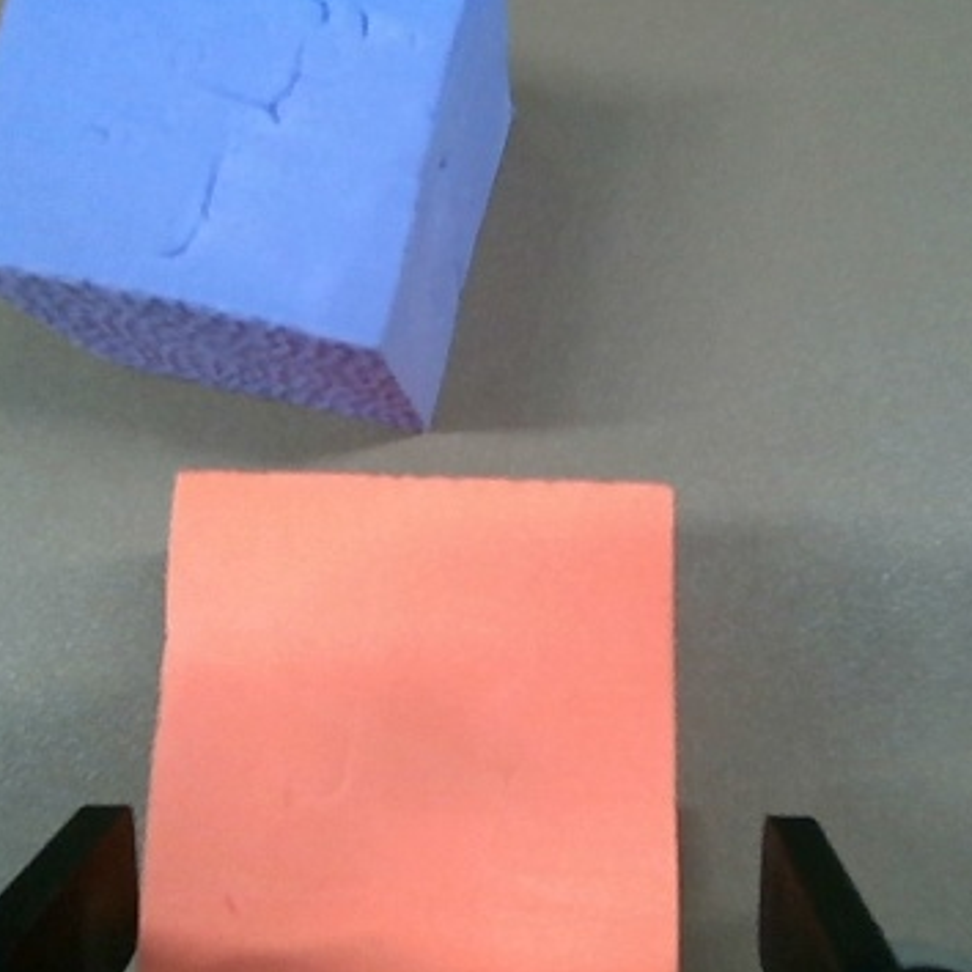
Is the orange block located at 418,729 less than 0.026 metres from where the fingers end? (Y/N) N
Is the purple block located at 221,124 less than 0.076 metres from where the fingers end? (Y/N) N
